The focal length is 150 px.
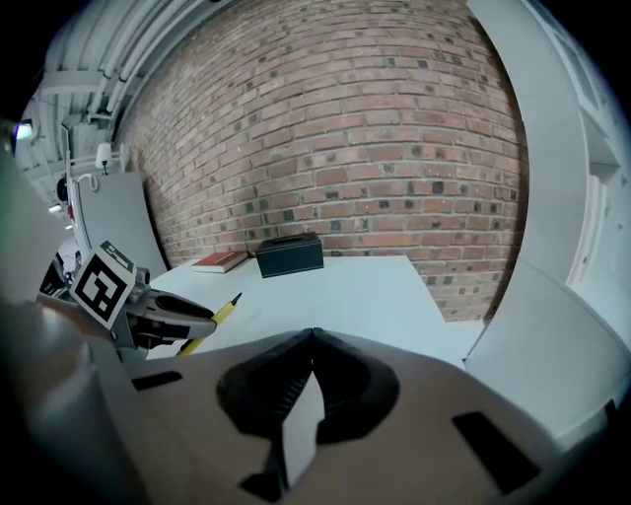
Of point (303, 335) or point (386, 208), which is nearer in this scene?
point (303, 335)

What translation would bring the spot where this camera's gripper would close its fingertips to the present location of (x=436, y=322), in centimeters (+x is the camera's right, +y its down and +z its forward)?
(21.6, 6.7, 9.9)

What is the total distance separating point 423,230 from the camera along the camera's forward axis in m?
0.44

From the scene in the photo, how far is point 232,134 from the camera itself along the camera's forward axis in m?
0.47

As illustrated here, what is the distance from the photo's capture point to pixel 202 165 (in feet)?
1.79

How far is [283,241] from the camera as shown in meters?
0.48

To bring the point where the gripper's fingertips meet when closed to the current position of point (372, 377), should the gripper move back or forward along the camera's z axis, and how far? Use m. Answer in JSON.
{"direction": "back", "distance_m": 0.056}

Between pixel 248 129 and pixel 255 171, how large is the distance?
17.3cm

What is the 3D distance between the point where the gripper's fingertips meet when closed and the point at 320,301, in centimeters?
22.3

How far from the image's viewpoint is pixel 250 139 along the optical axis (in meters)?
0.46

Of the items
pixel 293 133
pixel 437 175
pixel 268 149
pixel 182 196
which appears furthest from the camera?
pixel 182 196

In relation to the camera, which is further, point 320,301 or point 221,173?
point 221,173

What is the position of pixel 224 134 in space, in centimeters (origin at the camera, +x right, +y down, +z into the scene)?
(-38.8, -50.1, 47.0)

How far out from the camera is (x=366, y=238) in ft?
1.66

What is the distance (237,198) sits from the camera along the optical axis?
1.879 feet

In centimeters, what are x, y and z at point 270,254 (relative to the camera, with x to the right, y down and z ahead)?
(-13.3, 0.5, 42.4)

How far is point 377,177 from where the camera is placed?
42.3cm

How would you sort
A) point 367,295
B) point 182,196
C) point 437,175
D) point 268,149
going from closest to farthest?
1. point 367,295
2. point 437,175
3. point 268,149
4. point 182,196

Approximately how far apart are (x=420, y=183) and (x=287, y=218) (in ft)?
1.57

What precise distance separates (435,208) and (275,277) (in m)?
0.57

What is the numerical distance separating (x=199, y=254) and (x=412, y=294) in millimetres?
1048

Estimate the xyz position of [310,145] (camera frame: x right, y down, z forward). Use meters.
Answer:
(-0.021, -0.359, 0.433)

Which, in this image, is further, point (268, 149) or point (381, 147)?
point (268, 149)

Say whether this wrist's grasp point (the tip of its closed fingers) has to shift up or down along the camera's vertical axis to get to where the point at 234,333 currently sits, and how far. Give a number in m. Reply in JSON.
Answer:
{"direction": "down", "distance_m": 0.106}

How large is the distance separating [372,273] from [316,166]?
1.259 feet

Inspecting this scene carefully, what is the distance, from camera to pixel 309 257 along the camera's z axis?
0.44 meters

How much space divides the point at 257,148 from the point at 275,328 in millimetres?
594
